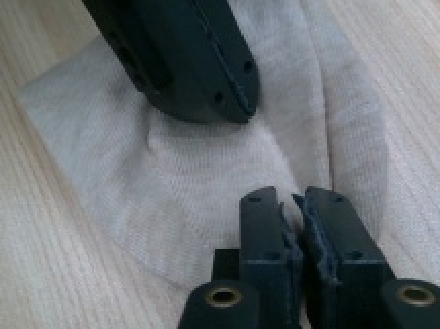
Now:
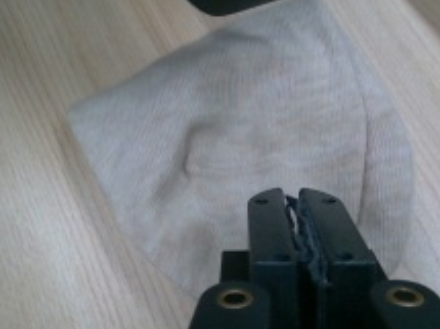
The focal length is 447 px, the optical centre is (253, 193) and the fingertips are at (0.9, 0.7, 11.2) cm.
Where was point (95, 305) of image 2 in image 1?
[52, 284]
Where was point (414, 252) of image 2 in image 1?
[403, 222]
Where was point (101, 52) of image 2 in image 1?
[63, 16]
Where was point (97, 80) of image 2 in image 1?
[58, 45]
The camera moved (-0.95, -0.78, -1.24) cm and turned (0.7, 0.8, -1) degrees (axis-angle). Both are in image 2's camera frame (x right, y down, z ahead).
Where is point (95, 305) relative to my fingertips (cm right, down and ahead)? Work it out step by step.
Match in image 1: (52, 284)
Lens distortion: small
Without the rotation = (52, 284) rotated by (-0.7, -0.8, 1) degrees = (42, 287)
Shift in x = 42 - 95 = -53 px
Pixels from centre = 42 - 253 = -211 px
Depth = (focal length * move right - pixels from centre * move ahead) / shift = (447 * (-0.95) - (-211) * (-1.24)) / (-53) = (-424.65 - 261.64) / (-53) = -686.29 / (-53) = 12.9 cm
Right of the camera = (x - centre x) * depth / focal length = (95 - 253) * 12.9 / 447 = -4.6 cm
Down from the camera = (y - centre y) * depth / focal length = (305 - 193) * 12.9 / 447 = 3.2 cm
Offset = (right, down, depth) - fingertips = (-4.6, 3.2, 12.9) - (0.9, 0.7, 11.2) = (-5.5, 2.5, 1.7) cm
If I closed now, would that point be between the fingertips? no
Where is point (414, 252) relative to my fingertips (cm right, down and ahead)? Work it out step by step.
Match in image 1: (403, 222)
Lens distortion: small
Without the rotation = (403, 222) rotated by (-0.7, -0.8, 1) degrees = (396, 230)
Shift in y = 230 - 252 = -22 px
Pixels from centre = 230 - 193 = 37 px
Depth = (focal length * move down - pixels from centre * move ahead) / shift = (447 * (-0.78) - 37 * (-1.24)) / (-22) = (-348.66 - (-45.88)) / (-22) = -302.78 / (-22) = 13.8 cm
Right of the camera = (x - centre x) * depth / focal length = (414 - 253) * 13.8 / 447 = 5.0 cm
Down from the camera = (y - centre y) * depth / focal length = (252 - 193) * 13.8 / 447 = 1.8 cm
Offset = (right, down, depth) - fingertips = (5.0, 1.8, 13.8) - (0.9, 0.7, 11.2) = (4.1, 1.1, 2.6) cm
If I closed now, would that point be between the fingertips? no
